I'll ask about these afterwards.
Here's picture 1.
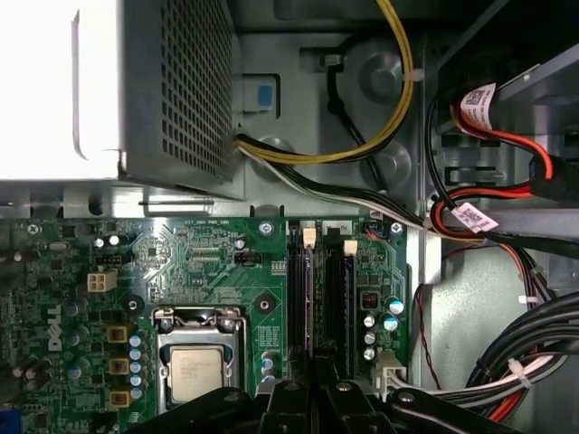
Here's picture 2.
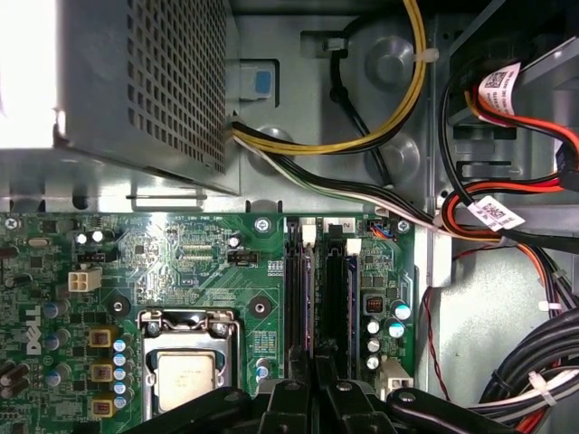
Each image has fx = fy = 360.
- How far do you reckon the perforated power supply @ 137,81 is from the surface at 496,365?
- 22.9 centimetres
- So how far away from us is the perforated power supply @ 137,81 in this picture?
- 6.7 centimetres
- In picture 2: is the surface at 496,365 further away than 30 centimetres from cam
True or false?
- False
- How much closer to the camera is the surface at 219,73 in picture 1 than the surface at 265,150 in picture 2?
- 2.9 centimetres
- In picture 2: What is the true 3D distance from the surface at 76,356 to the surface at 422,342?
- 18.6 centimetres
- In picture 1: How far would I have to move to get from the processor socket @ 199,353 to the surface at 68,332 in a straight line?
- 7.8 centimetres
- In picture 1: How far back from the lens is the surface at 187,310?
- 20.0 centimetres
